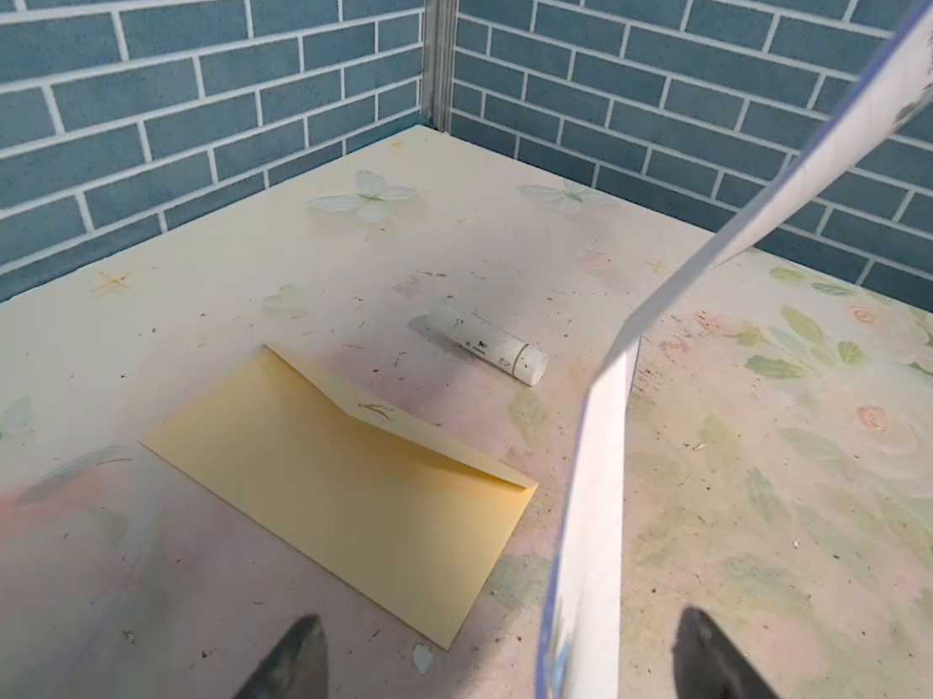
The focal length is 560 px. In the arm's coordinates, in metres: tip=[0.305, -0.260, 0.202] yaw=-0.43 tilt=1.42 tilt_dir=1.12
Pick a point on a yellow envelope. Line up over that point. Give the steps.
Yellow envelope: at (348, 483)
Spot straight below the gripper: below the picture
Gap right in the picture ≈ -0.063 m
Gap up in the picture ≈ 0.177 m
Picture right, in the arm's axes = (cos(yaw), sin(yaw)) = (cos(-0.43), sin(-0.43)) = (0.909, -0.417)
Picture up, in the arm's axes = (-sin(yaw), cos(yaw)) = (0.417, 0.909)
Move = gap right × picture right + gap up × picture up = -0.063 × (0.909, -0.417) + 0.177 × (0.417, 0.909) = (0.017, 0.187) m
Goal = tip + move = (0.305, -0.260) + (0.017, 0.187) = (0.322, -0.073) m
Length of the move = √(0.017² + 0.187²) = 0.188 m
Lined up before the move (within 0.02 m)? 0.188 ≥ 0.02, so no
